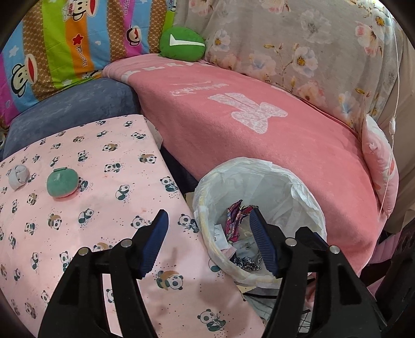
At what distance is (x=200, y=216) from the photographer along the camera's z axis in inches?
8.96

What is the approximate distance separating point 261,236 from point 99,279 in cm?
10.2

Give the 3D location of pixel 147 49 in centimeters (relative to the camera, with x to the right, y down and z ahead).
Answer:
(-43.2, -85.2, 84.7)

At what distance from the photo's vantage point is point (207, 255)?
0.655 ft

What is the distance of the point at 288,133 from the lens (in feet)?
1.386

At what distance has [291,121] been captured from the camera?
0.483 metres

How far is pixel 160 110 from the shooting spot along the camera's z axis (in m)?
0.523

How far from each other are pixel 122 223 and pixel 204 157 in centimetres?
31.3

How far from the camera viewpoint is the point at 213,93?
50.3 centimetres

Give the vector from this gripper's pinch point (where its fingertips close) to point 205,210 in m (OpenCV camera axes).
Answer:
(-0.004, 0.027, 0.106)

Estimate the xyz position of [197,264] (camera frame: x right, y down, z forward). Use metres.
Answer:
(-0.014, 0.129, 0.187)

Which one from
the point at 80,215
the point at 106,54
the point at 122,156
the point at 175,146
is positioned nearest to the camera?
the point at 80,215

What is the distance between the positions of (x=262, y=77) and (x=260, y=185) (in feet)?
2.681

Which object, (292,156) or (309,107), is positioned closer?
(292,156)

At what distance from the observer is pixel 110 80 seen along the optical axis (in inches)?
26.28

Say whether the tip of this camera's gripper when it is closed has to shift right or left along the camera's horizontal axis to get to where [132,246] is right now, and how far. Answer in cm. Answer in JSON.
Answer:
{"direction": "left", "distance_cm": 4.1}

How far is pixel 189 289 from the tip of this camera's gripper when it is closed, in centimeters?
12.5

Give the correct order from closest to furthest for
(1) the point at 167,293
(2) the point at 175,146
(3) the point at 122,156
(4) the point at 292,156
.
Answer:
1. (1) the point at 167,293
2. (3) the point at 122,156
3. (4) the point at 292,156
4. (2) the point at 175,146

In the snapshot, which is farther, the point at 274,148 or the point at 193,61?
the point at 193,61

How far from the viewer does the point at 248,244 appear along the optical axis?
38.5 cm

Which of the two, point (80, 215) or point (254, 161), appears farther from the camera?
point (254, 161)

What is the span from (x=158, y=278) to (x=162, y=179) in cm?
16.8

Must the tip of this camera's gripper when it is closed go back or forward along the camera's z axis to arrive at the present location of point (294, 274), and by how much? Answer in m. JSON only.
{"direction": "back", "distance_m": 0.078}

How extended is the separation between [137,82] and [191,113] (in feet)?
1.174

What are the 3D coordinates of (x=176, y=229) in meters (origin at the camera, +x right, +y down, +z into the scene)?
(-0.046, 0.087, 0.220)

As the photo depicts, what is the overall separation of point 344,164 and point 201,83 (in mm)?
616

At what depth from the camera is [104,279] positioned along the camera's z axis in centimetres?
13.9
